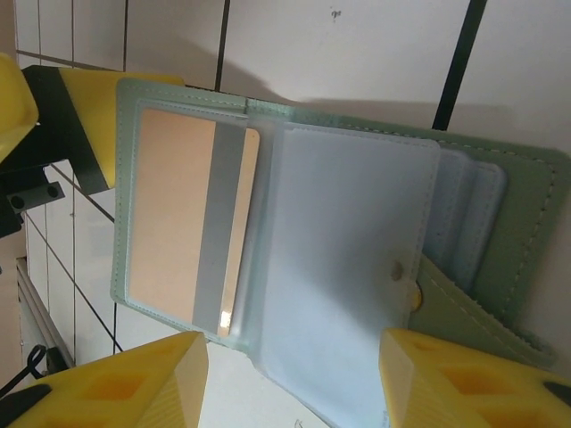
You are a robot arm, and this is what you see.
Q: My fingers vs the card holder near <339, 268>: how far apart, left to right?
A: right 1.4cm
Q: Along the tool's pointing axis, how far past the tip is the card holder near <339, 268>?
A: 2.1cm
Q: camera view, up or down, to get the fingers pointed at the card holder near <339, 268>
A: up
